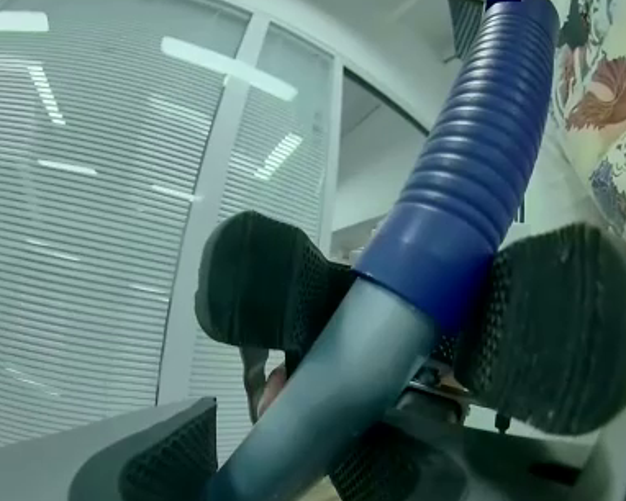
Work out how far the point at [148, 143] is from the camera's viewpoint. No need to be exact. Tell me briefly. In this image, the depth of the point at [148, 143] is roughly 25 inches.
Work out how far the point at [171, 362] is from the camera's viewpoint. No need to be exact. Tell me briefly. In this image, the depth of the point at [171, 362] is roughly 23 inches.
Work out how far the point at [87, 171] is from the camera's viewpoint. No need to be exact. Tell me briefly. In this image, the depth of the point at [87, 171] is roughly 21 inches.
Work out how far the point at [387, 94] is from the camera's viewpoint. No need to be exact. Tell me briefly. In this image, the depth of the point at [387, 94] is roughly 56 inches.
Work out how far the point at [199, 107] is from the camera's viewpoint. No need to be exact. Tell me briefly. In this image, the depth of the point at [199, 107] is roughly 30 inches.
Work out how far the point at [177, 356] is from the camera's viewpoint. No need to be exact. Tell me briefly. In this image, the depth of the point at [177, 356] is roughly 24 inches.
